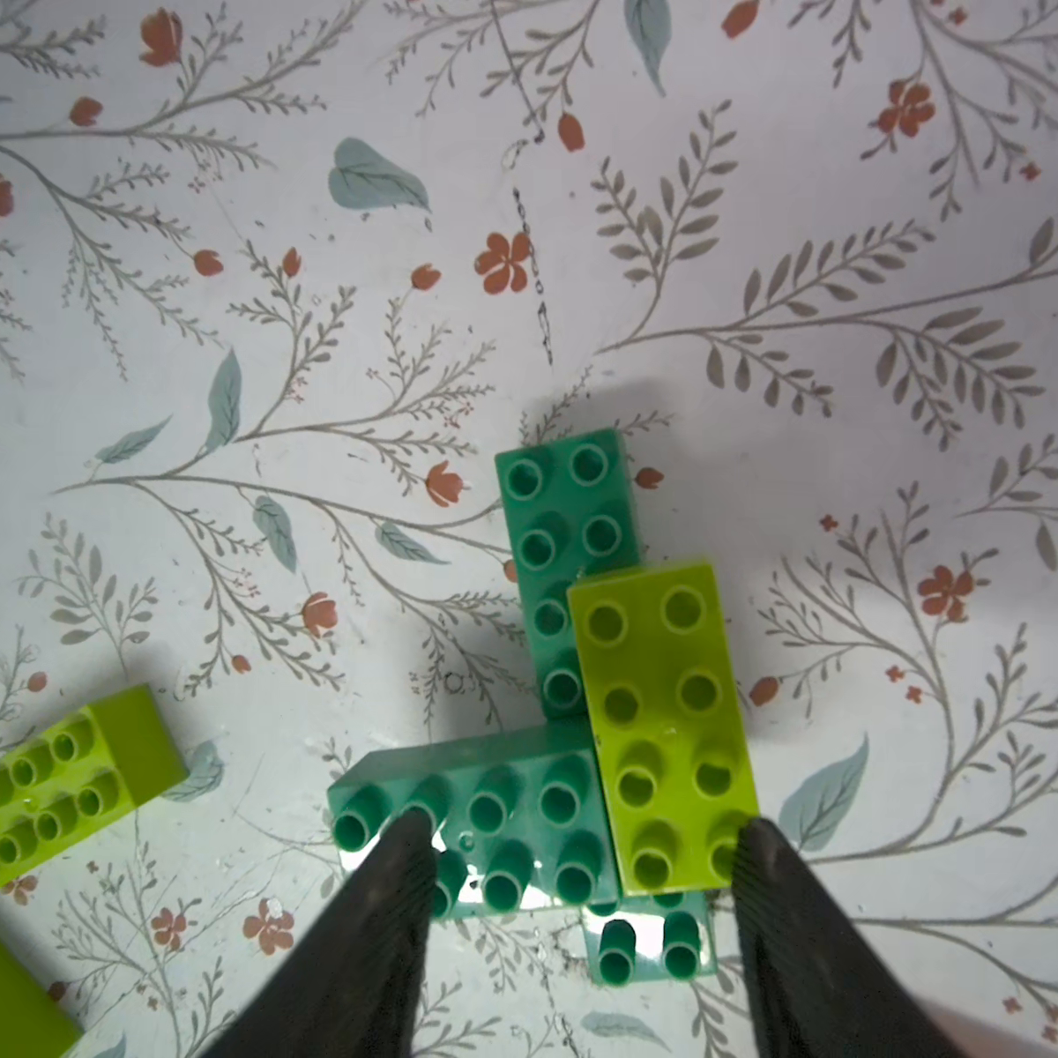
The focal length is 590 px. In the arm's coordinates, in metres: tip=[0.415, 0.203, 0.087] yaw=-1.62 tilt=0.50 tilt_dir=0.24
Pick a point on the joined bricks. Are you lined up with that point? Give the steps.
Joined bricks: pixel (659, 724)
Going straight down, the gripper lands at: (607, 781)
Error right in the image ≈ 0.010 m
Error up in the image ≈ 0.012 m
Image right, in the arm's axes = (cos(yaw), sin(yaw)) = (cos(-1.62), sin(-1.62)) = (-0.049, -0.999)
Image up, in the arm's axes = (-sin(yaw), cos(yaw)) = (0.999, -0.049)
Move = error right * image right + error up * image up = 0.010 * (-0.049, -0.999) + 0.012 * (0.999, -0.049) = (0.011, -0.011) m
New position = tip + move = (0.415, 0.203) + (0.011, -0.011) = (0.426, 0.192) m
Distance to move = sqrt(0.011^2 + (-0.011)^2) = 0.016 m
Lined up (within 0.02 m)? 0.016 < 0.02, so yes
